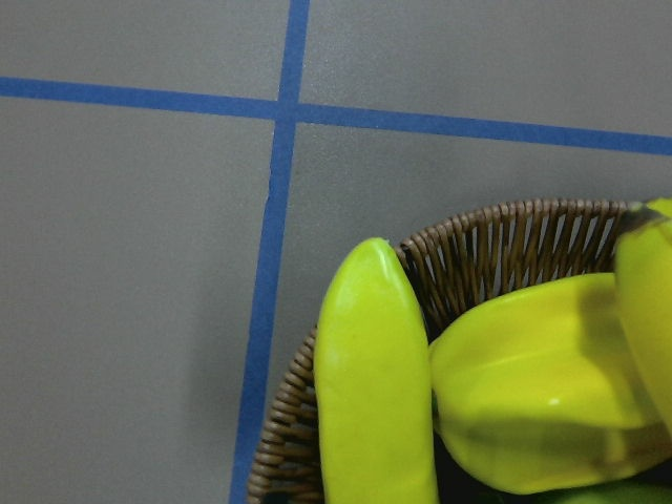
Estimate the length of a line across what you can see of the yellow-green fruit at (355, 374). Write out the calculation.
Actual size ≈ 3.2 cm
Endpoints: (315, 377), (428, 369)
Apparent size = √((428 − 315)² + (377 − 369)²) = 113 px
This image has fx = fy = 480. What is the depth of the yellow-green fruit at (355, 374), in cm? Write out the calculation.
Distance = focal length × actual size ÷ apparent size = 480 × 3.2 ÷ 113 = 13.6 cm
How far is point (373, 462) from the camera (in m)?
0.130
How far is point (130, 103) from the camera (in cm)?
23.3
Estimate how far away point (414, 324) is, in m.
0.140
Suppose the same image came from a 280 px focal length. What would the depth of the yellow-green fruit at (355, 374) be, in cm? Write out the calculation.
Distance = focal length × actual size ÷ apparent size = 280 × 3.2 ÷ 113 = 7.9 cm
